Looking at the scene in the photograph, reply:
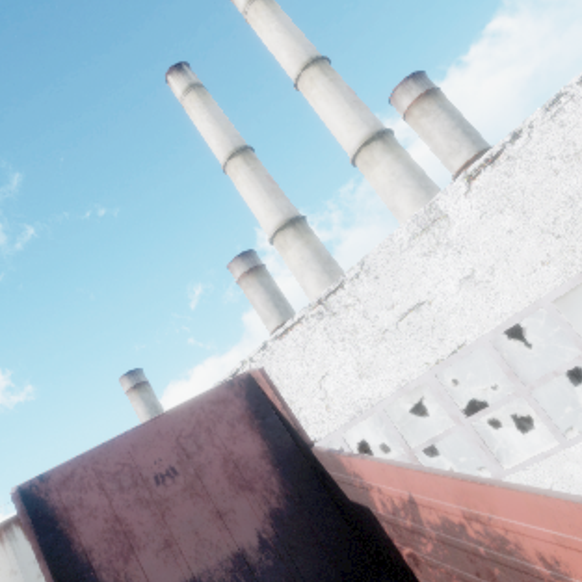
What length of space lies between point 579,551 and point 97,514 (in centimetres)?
436

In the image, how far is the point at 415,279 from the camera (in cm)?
1337

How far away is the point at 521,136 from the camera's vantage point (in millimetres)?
12260

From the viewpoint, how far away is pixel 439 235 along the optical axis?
13079 millimetres

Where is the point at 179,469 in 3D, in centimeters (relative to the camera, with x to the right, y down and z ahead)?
(-126, 199, 637)

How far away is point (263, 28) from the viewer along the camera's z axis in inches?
1488

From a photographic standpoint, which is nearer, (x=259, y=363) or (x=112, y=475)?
(x=112, y=475)

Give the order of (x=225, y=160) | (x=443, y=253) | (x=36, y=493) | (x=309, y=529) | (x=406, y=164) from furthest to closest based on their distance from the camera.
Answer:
(x=225, y=160) → (x=406, y=164) → (x=443, y=253) → (x=309, y=529) → (x=36, y=493)

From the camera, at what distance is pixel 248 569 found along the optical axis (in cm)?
599

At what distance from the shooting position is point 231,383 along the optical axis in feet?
23.1

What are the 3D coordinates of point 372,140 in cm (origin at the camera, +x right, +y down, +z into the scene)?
(401, -802, 3439)

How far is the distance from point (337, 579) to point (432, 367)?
24.9 ft

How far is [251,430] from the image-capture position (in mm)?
6798

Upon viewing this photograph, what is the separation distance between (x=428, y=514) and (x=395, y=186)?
29.8 meters

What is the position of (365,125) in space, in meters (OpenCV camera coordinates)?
(3.65, -8.92, 34.72)

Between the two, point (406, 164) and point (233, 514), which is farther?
point (406, 164)

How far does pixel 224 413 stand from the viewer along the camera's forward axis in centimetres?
683

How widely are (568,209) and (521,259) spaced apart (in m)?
1.12

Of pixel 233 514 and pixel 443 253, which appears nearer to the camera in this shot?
pixel 233 514

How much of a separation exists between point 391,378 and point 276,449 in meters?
7.35

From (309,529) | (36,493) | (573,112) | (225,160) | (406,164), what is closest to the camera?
(36,493)

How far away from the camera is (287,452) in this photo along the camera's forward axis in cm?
675

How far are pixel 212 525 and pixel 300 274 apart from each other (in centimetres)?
3099
